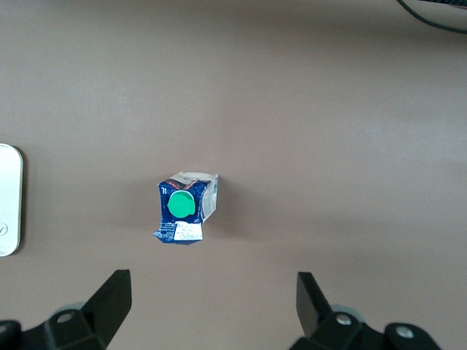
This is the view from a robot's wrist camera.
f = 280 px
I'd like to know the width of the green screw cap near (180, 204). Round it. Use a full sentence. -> The width of the green screw cap near (180, 204) is 3 centimeters.
